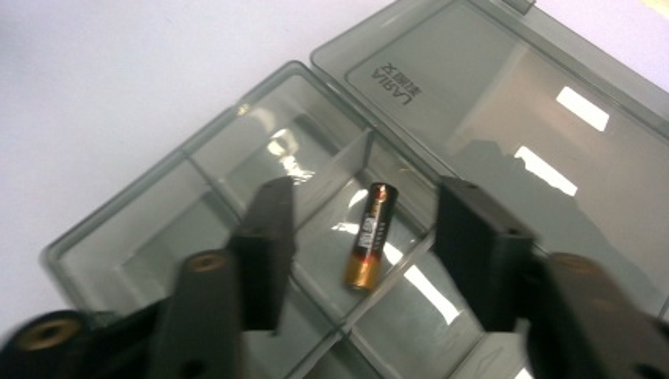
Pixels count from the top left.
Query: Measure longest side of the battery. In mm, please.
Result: around 49mm
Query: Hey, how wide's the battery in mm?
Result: Maybe 13mm.
